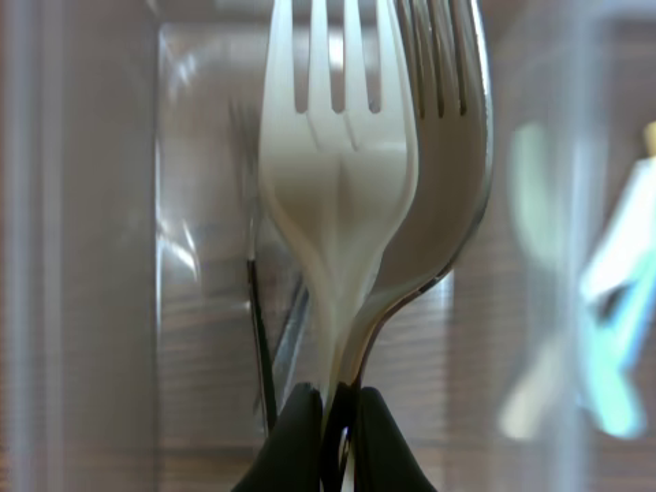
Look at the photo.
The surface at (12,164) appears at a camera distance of 242 mm.
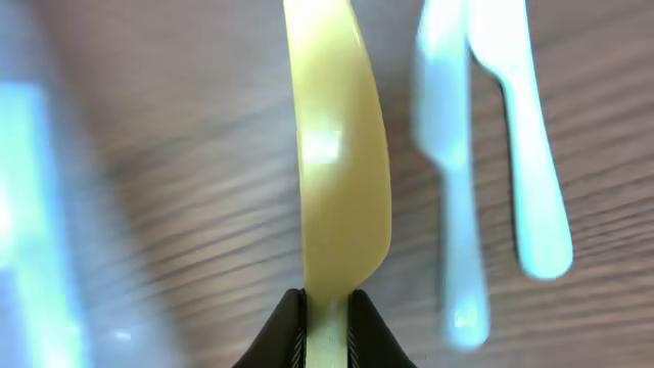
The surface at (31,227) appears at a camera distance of 172 mm.
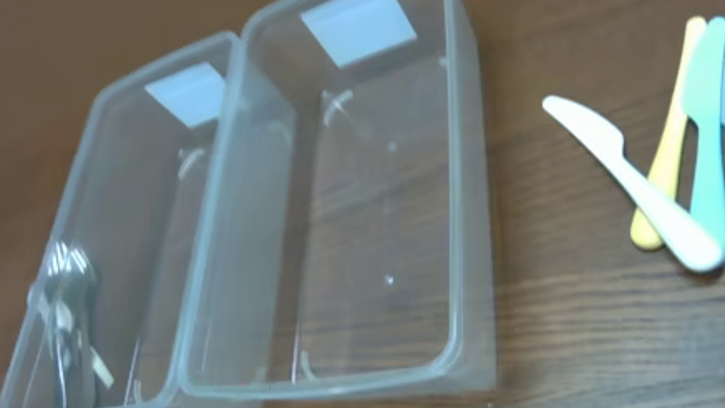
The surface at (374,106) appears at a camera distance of 494 mm.
